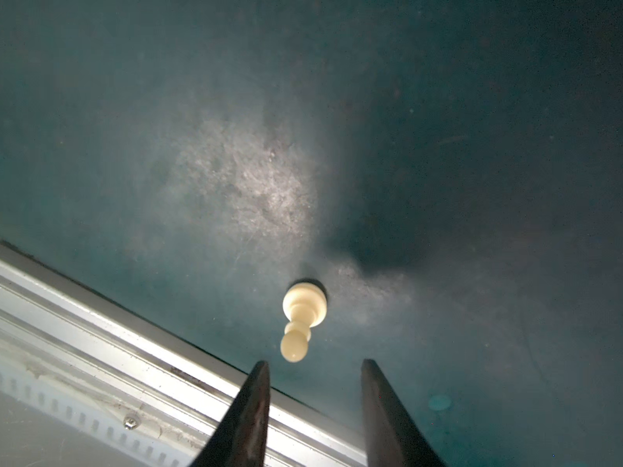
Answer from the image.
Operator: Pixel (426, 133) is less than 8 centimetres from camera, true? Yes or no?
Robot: no
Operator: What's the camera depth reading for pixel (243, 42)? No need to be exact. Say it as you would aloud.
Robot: ten centimetres
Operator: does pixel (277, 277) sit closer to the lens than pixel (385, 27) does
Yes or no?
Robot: no
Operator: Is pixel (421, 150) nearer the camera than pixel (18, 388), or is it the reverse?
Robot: pixel (421, 150)
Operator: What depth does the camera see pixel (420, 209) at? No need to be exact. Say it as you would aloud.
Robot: eleven centimetres
